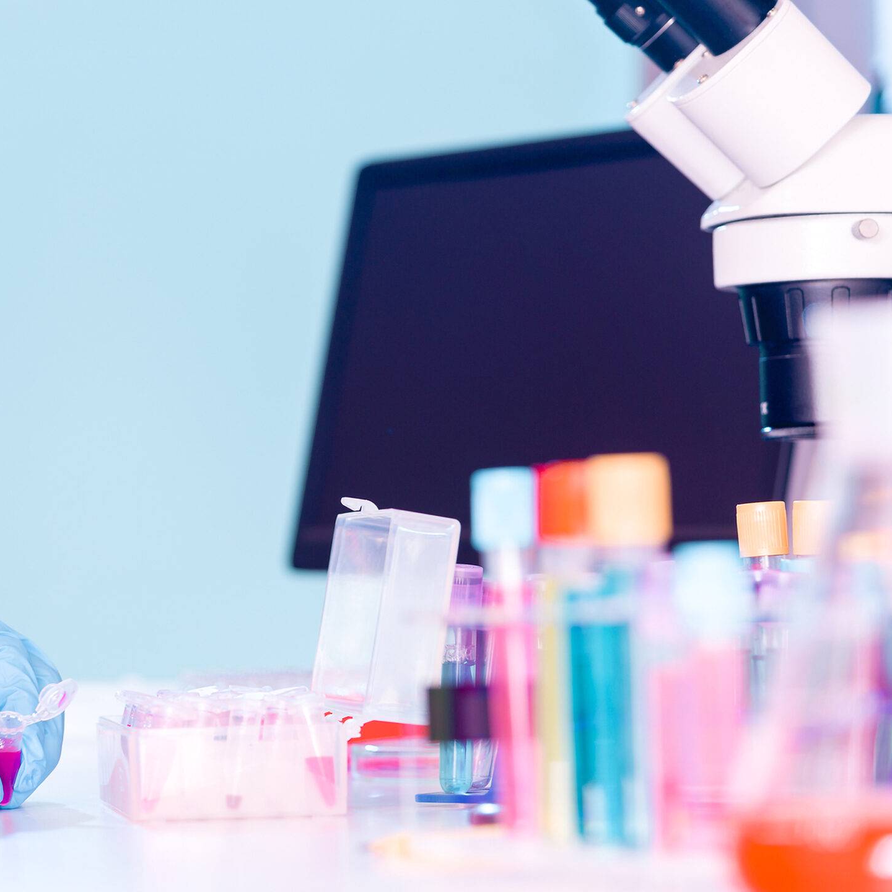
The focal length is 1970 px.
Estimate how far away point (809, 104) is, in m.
0.691
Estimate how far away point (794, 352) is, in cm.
71.0
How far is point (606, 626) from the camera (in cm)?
57.1
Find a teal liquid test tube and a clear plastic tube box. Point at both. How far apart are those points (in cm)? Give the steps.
Teal liquid test tube: at (611, 647), depth ≈ 57.0 cm
Clear plastic tube box: at (223, 756), depth ≈ 73.3 cm
Offset in the image plane ≈ 12.1 cm
Depth offset = 73.3 - 57.0 = 16.3 cm
Straight-line distance = √(offset in the image plane² + depth offset²) = √(12.1² + 16.3²) = 20.3 cm
